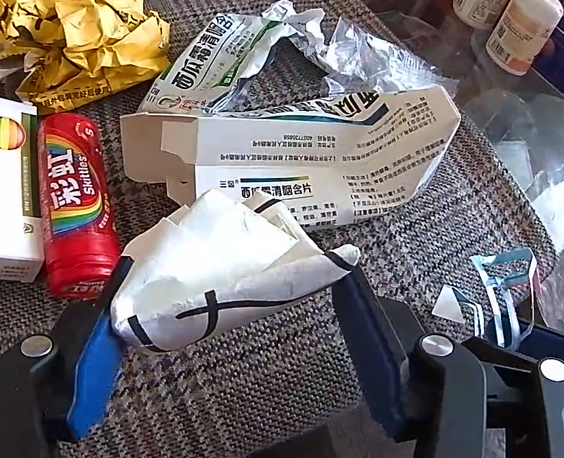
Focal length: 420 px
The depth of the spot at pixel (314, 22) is 26.5 cm.
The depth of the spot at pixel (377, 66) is 22.4 cm.
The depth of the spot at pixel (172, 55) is 25.9 cm.
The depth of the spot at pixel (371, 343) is 8.9 cm.
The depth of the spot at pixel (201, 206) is 10.5 cm.
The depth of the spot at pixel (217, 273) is 10.0 cm.
